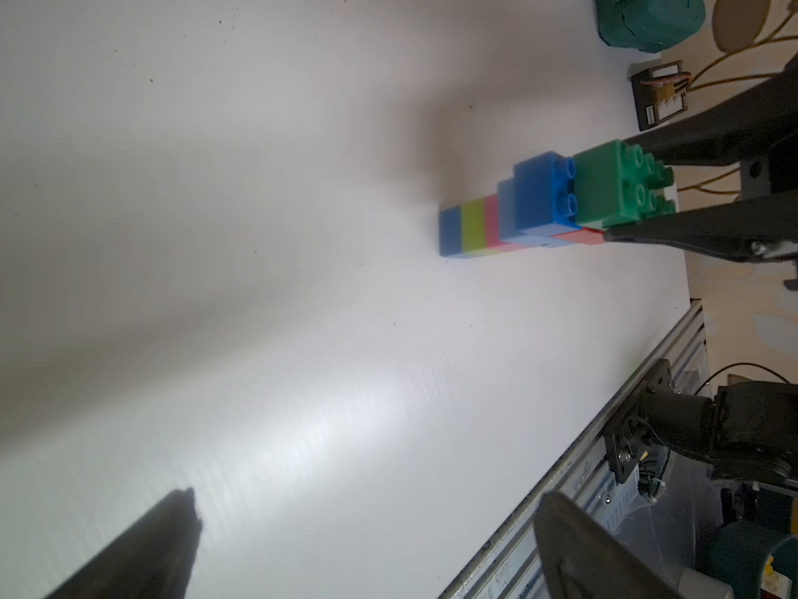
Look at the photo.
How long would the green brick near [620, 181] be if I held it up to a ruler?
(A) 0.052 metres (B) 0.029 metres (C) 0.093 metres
A

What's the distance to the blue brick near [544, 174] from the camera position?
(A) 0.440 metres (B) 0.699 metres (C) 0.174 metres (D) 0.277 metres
C

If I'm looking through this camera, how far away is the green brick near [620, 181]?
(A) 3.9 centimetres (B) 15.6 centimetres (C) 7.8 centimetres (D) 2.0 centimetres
B

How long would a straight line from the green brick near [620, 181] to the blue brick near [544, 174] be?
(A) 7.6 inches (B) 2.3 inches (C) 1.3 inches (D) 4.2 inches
C

